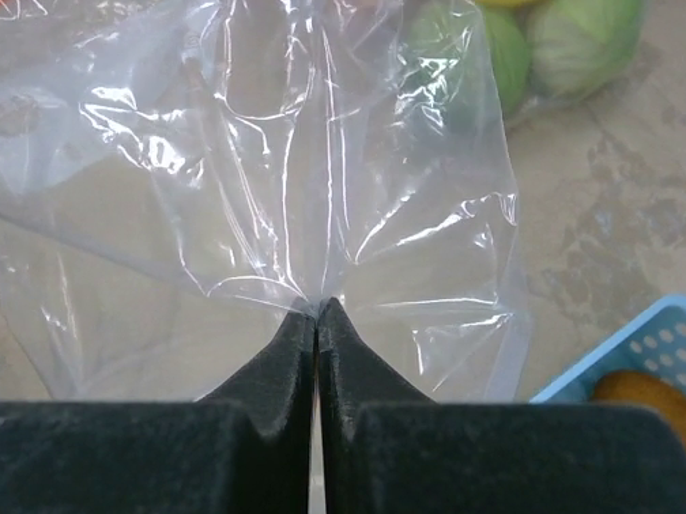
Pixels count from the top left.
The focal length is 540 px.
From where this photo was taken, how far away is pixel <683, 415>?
Its depth is about 33.5 centimetres.
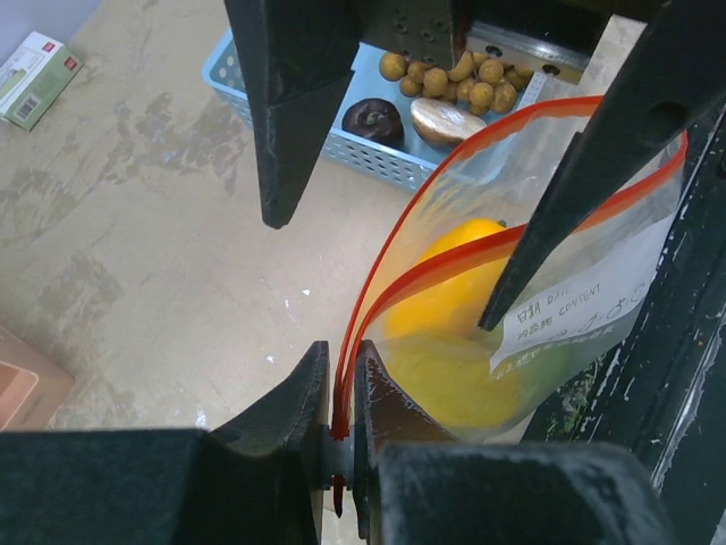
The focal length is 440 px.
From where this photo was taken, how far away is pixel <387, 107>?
Its depth is about 40.9 centimetres.
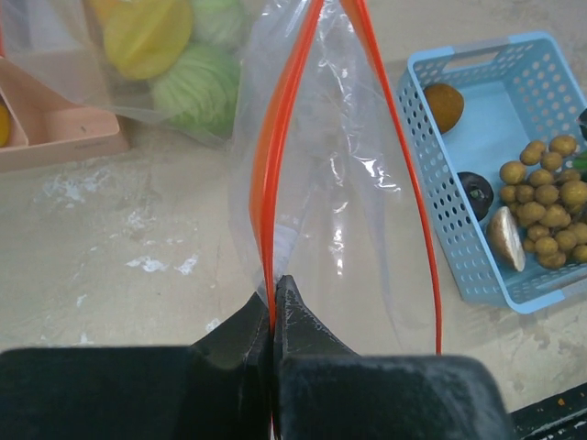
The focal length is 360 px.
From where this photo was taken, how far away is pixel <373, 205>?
Its depth is about 43.6 centimetres.
